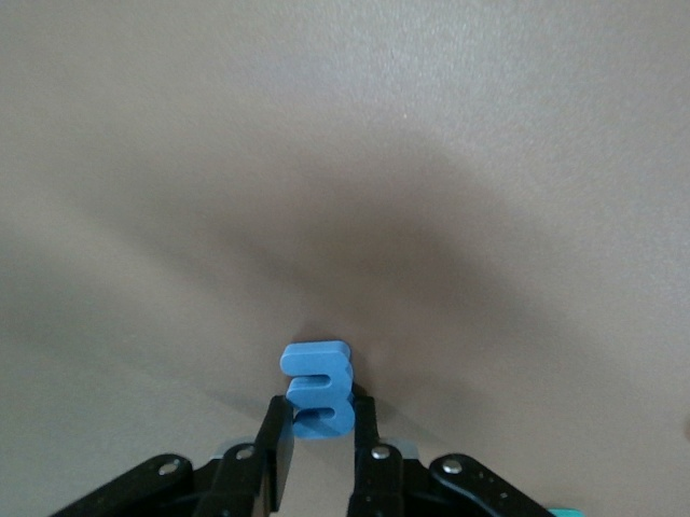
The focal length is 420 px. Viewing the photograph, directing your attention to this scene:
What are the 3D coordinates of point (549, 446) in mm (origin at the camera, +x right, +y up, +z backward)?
(76, -69, -157)

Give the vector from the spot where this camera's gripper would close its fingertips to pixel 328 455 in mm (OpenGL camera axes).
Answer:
(2, -14, 0)

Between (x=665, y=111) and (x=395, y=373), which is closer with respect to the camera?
(x=665, y=111)

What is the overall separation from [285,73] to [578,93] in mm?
85

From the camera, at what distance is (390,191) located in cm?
13.2

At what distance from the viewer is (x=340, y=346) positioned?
0.146 metres

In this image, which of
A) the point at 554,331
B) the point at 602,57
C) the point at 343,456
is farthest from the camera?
the point at 343,456

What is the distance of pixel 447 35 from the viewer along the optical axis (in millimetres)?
117

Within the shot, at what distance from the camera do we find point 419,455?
0.534 ft

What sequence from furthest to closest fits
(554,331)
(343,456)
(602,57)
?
(343,456)
(554,331)
(602,57)

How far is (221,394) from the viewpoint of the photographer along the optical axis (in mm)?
159

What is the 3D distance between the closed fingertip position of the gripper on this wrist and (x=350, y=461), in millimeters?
20

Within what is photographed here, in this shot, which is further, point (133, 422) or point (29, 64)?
point (133, 422)

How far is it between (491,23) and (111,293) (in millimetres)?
151

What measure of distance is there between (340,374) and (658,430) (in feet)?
0.387

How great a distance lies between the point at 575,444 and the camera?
156 mm

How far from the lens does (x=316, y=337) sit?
0.490 ft

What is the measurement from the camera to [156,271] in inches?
5.73

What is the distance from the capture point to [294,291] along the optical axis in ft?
0.474

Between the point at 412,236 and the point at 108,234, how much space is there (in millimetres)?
103

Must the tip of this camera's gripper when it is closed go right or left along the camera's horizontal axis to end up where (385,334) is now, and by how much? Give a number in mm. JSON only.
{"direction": "right", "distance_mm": 23}

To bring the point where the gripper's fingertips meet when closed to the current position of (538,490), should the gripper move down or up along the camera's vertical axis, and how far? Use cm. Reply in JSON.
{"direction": "down", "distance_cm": 2.8}

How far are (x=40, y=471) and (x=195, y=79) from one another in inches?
6.86

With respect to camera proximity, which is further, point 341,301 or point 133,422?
point 133,422

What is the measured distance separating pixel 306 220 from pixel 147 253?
0.057m

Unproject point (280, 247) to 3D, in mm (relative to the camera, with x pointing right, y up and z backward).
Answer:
(-23, 5, -140)

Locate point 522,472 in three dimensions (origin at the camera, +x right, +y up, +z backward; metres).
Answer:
(0.068, -0.081, -0.161)
